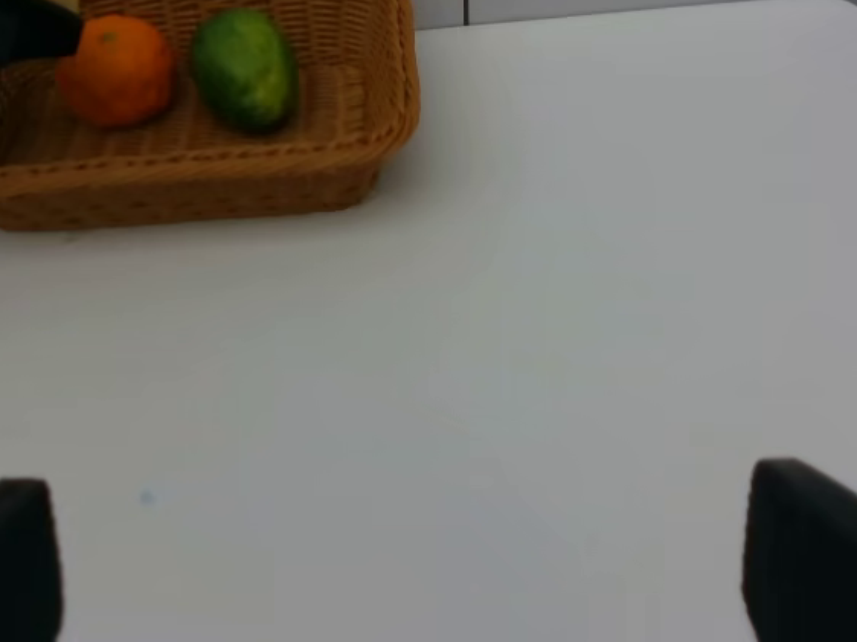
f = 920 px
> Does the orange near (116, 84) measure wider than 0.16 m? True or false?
false
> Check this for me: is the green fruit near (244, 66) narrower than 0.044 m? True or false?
false
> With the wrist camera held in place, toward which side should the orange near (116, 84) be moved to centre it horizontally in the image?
right
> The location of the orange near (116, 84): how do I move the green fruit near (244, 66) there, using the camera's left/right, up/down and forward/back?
left 0.081 m; down 0.008 m; forward 0.015 m
